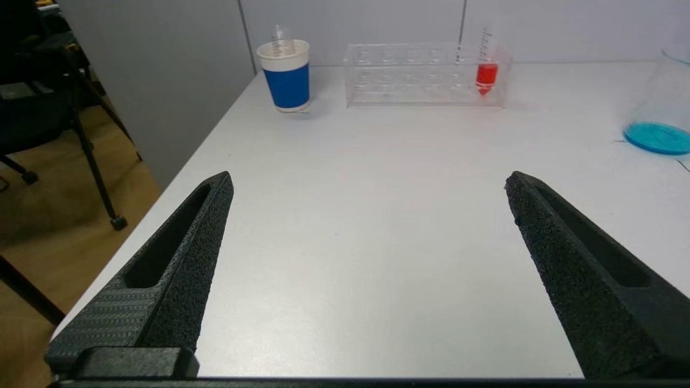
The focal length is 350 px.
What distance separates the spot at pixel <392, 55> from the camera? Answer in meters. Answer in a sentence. From the viewpoint of this photo, the spot at pixel <392, 55> is 0.663 metres away.
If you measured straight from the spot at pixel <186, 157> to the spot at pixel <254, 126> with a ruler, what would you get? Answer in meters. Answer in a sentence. The spot at pixel <254, 126> lies at a distance from the spot at pixel <186, 157> of about 0.556 metres.
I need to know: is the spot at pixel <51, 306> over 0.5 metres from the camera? yes
